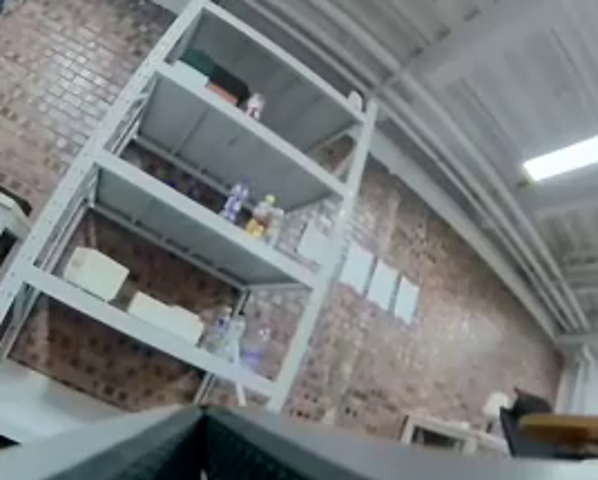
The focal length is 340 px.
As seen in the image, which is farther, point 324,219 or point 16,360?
point 324,219

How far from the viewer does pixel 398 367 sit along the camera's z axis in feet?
7.788

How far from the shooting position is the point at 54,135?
1275mm

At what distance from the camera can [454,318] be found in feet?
9.408

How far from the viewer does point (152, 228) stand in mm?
1434

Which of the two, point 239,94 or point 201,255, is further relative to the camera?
point 201,255

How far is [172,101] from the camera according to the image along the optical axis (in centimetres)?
120.3

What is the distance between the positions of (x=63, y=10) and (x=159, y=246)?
4.906 ft

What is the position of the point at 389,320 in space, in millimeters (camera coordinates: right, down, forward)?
(627, 538, 2365)

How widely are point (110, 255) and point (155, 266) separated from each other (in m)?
0.222

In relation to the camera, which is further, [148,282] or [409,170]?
[409,170]

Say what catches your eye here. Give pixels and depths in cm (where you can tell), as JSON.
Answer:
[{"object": "white shelf rack", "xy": [197, 235]}, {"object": "brick wall", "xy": [132, 56], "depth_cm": 157.5}]

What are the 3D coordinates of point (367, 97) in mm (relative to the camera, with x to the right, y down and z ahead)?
(497, -960, 2302)

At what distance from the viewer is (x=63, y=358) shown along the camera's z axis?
1.152m

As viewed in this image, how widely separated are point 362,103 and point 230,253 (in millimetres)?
1585

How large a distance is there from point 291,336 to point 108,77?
1.753 metres

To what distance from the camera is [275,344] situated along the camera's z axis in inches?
72.08

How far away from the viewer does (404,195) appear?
2.672 metres
